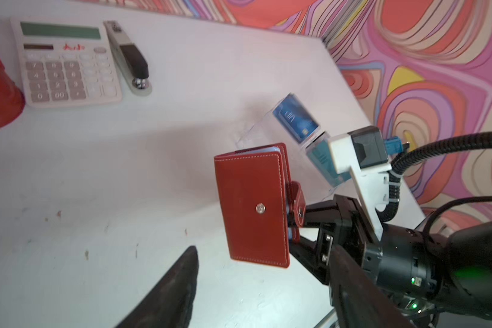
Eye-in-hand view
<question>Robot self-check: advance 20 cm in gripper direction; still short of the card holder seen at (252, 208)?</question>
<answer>no</answer>
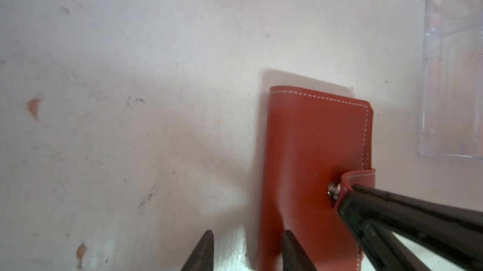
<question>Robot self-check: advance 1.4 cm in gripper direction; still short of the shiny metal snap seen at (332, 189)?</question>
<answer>yes</answer>
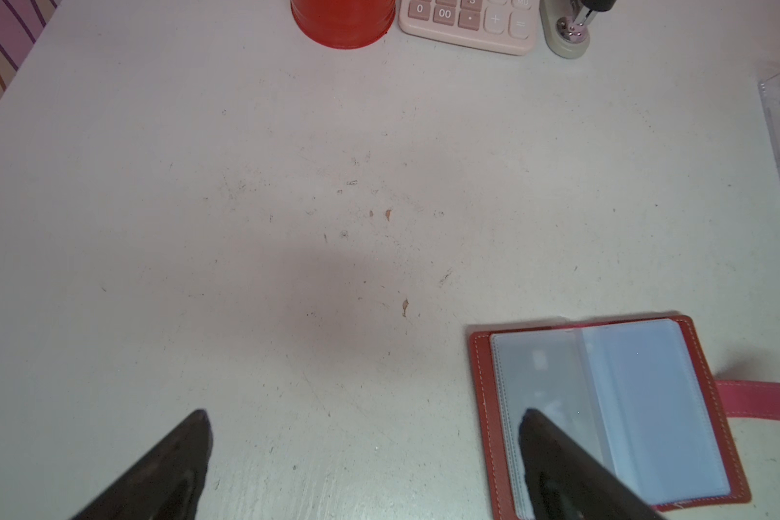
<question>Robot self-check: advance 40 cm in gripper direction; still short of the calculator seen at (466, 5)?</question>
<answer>no</answer>
